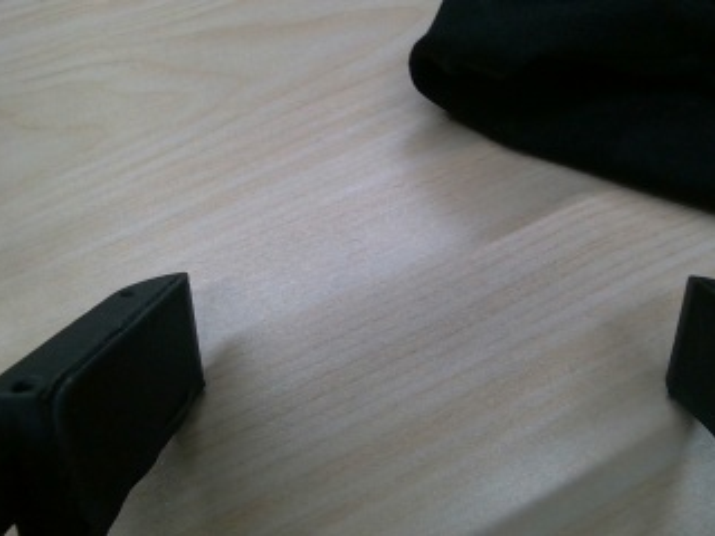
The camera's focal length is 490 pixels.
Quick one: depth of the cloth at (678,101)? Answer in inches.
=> 4.7 in
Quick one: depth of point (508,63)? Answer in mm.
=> 113 mm
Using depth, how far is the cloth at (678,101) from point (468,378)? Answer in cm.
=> 9.3 cm
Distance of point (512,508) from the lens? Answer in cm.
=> 8.6 cm
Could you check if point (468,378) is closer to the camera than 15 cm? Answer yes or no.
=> yes
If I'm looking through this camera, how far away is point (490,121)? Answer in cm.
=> 12.0 cm
